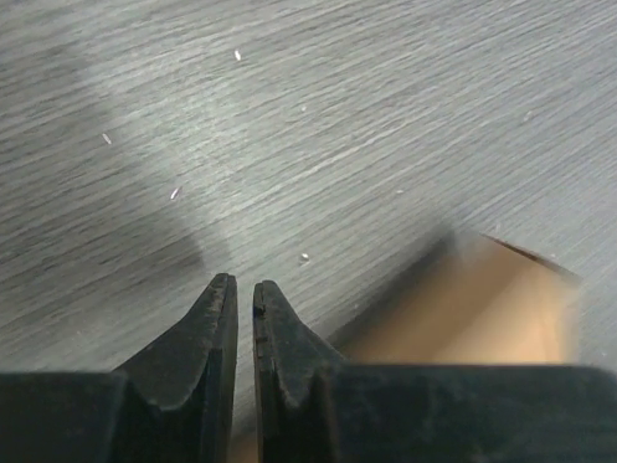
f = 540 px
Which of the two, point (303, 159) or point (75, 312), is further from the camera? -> point (303, 159)
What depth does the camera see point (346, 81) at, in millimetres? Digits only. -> 171
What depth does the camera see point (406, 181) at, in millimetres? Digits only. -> 201
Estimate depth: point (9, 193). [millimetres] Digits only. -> 122
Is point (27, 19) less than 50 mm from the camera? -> Nope.
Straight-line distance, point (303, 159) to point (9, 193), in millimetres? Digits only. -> 86
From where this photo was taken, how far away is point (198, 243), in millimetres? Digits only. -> 158
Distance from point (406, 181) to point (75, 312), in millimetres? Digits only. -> 123
